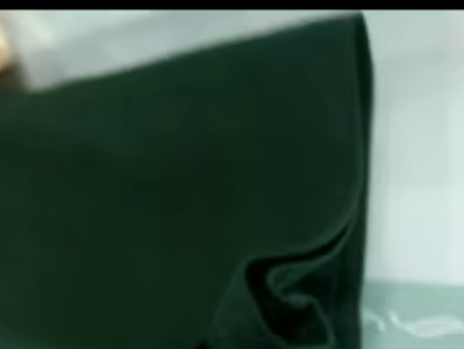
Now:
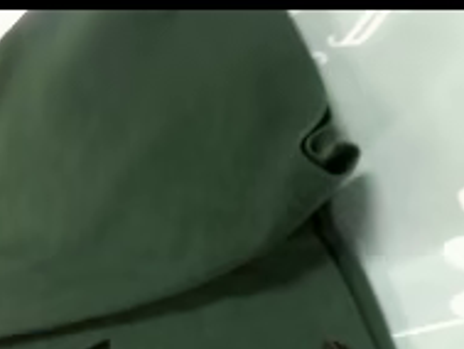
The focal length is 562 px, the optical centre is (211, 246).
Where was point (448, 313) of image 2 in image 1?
out of view
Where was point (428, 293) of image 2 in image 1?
out of view
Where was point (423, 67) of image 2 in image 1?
out of view
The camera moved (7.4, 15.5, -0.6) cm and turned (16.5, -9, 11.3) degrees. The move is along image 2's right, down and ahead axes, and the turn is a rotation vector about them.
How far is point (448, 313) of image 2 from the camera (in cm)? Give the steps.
In image 1: out of view, so can't triangulate
Depth ≈ 21.7 cm
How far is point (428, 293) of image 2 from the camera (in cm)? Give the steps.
In image 1: out of view, so can't triangulate
Depth ≈ 22.0 cm
